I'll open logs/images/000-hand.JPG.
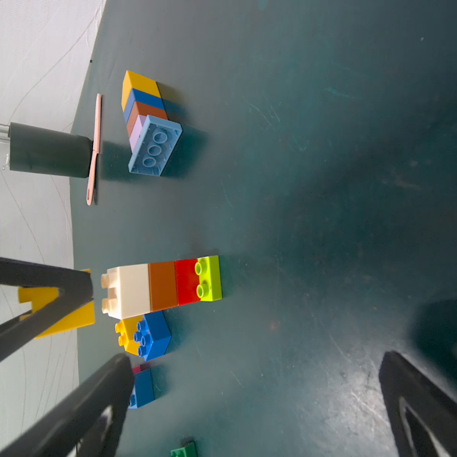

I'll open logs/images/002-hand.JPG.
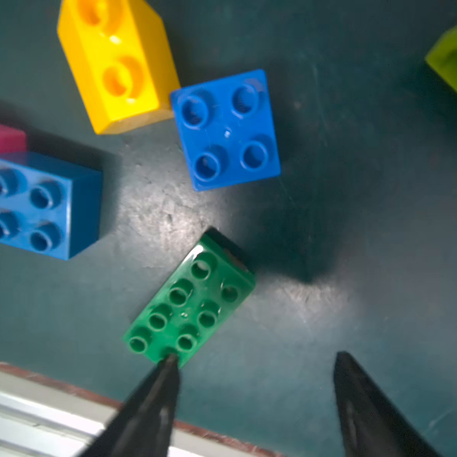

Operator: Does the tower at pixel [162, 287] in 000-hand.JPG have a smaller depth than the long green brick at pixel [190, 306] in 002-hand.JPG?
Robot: no
